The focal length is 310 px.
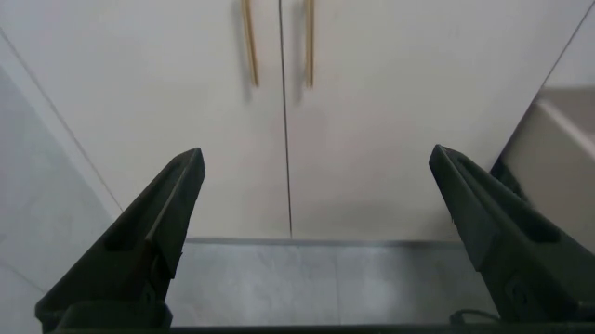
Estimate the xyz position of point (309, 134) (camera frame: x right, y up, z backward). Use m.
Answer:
(0.021, 0.060, -0.501)

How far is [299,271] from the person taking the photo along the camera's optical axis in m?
0.792

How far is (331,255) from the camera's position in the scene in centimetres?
82.0

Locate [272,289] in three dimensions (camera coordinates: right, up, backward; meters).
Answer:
(-0.058, -0.298, -0.762)

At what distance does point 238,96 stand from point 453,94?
312mm

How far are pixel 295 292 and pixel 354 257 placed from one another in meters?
0.182

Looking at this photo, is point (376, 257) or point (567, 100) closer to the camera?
point (567, 100)

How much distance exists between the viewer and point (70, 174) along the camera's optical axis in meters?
0.560

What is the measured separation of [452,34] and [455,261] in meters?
0.617

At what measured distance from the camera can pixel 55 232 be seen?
53.3cm

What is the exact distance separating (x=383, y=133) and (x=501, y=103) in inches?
6.83

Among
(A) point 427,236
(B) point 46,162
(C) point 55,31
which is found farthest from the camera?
(A) point 427,236

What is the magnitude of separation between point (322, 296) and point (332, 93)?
518mm

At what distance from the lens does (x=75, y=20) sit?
38.0cm

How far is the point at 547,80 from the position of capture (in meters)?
0.421

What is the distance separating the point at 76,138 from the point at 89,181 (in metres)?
0.112

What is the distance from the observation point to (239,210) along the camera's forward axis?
651 millimetres

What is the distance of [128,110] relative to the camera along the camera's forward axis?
47.5 cm

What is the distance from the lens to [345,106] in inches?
18.13

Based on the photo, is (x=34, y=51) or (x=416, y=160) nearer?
(x=34, y=51)

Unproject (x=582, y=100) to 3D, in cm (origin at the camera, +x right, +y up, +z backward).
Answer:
(42.4, 10.3, -45.0)

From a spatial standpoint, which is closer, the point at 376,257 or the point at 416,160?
the point at 416,160

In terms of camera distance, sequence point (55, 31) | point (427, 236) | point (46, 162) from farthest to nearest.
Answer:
point (427, 236)
point (46, 162)
point (55, 31)
